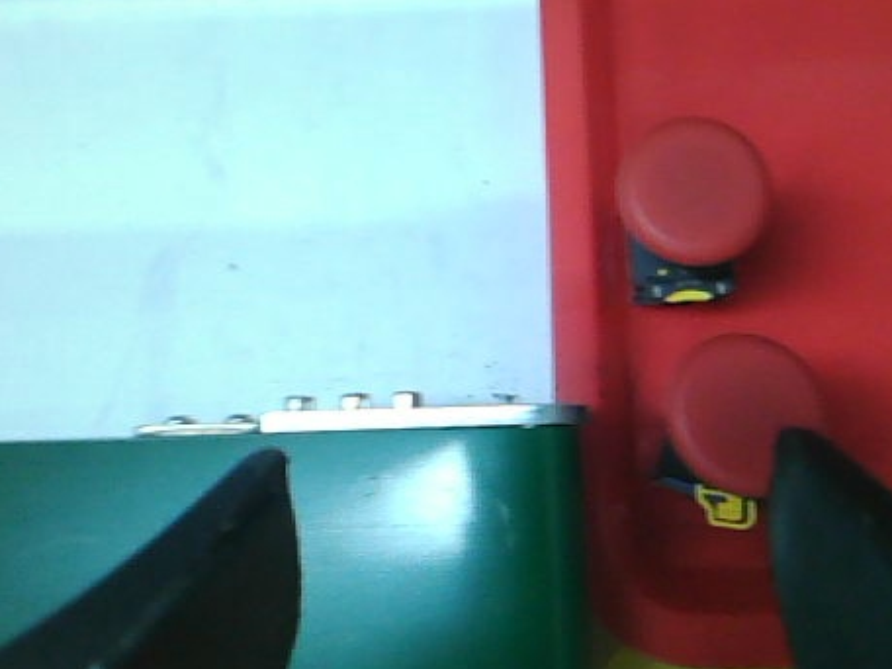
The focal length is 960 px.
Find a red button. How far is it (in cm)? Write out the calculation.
Location: (693, 180)
Opposite edges: (642, 140), (748, 246)
Size in the image = sqrt((748 - 642)**2 + (246 - 140)**2) = 150 px
Actual size ~ 3.7 cm
Depth = focal length * actual size / size in the image = 960 * 3.7 / 150 = 23.7 cm
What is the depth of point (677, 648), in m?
0.26
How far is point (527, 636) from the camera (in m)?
0.22
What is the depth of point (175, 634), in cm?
7.9
